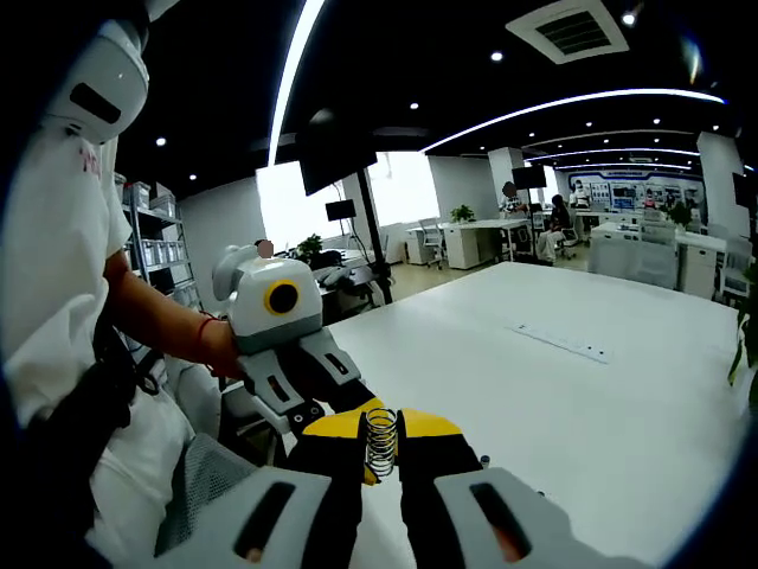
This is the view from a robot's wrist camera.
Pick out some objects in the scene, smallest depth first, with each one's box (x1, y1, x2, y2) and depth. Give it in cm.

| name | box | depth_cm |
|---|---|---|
| black monitor | [296, 109, 377, 196] | 88.6 |
| black monitor | [512, 166, 547, 190] | 300.9 |
| green potted plant | [297, 234, 322, 264] | 303.7 |
| white office chair | [557, 210, 579, 260] | 346.2 |
| white desk | [407, 218, 527, 269] | 390.2 |
| black monitor | [326, 199, 356, 220] | 427.6 |
| green potted plant | [450, 204, 475, 223] | 429.7 |
| white office chair | [419, 218, 447, 270] | 449.8 |

